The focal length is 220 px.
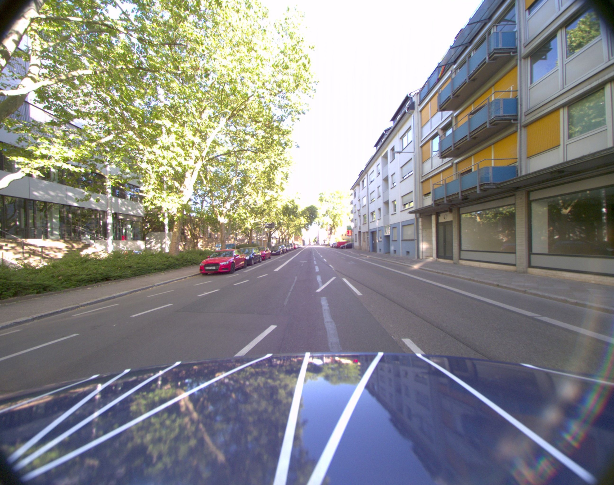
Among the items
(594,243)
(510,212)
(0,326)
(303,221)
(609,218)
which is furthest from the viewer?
(303,221)

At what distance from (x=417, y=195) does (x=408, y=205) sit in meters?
1.97

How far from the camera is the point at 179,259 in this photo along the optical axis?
14498 mm

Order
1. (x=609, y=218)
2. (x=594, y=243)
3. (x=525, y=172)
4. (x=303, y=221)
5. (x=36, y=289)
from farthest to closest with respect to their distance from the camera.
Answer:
(x=303, y=221)
(x=609, y=218)
(x=594, y=243)
(x=525, y=172)
(x=36, y=289)

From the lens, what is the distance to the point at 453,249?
13.1 m

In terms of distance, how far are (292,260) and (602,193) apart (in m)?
17.9

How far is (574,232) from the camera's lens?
12563mm

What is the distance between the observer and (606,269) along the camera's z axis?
21.1 feet

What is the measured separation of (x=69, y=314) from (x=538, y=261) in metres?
15.7

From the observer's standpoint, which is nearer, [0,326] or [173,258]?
[0,326]

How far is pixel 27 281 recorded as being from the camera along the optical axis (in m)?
6.92

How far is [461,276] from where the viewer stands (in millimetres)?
9738

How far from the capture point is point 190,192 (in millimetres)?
14900

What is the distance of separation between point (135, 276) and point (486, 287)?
15274mm

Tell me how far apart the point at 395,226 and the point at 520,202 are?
13.2m

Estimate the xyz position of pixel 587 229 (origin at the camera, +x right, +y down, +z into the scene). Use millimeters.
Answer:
(16297, -893, 12576)

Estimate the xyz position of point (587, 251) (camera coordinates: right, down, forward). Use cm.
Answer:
(1632, 38, 1260)

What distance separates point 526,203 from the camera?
28.5ft

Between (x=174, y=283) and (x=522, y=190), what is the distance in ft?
52.1

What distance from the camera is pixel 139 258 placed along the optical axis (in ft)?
40.5

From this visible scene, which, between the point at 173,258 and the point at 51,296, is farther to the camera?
the point at 173,258

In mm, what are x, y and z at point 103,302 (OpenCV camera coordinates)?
(-6580, 1847, 6938)

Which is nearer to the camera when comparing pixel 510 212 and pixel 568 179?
pixel 568 179
